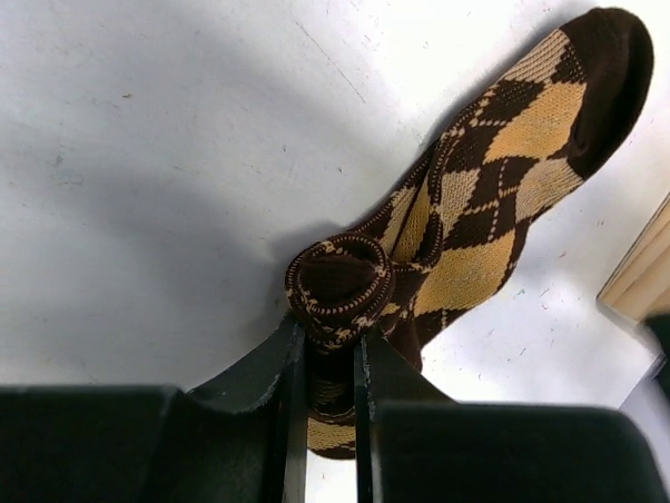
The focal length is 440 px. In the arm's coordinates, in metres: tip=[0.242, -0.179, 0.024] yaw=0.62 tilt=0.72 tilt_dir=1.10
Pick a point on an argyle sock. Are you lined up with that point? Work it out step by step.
Argyle sock: at (336, 284)
Spot straight below the gripper: (310, 289)
Error right in the picture ≈ -0.007 m, ignoring height (the point only appears right of the landing spot because of the viewpoint)
Error up in the picture ≈ 0.021 m
Picture right, in the arm's axes = (cos(yaw), sin(yaw)) = (cos(0.62), sin(0.62)) = (0.814, 0.581)
Picture up, in the arm's axes = (-sin(yaw), cos(yaw)) = (-0.581, 0.814)
Move = error right × picture right + error up × picture up = -0.007 × (0.814, 0.581) + 0.021 × (-0.581, 0.814) = (-0.018, 0.013) m
New position = tip + move = (0.242, -0.179) + (-0.018, 0.013) = (0.224, -0.166) m
Length of the move = √((-0.018)² + 0.013²) = 0.022 m
Lined up (within 0.02 m)? 0.022 ≥ 0.02, so no
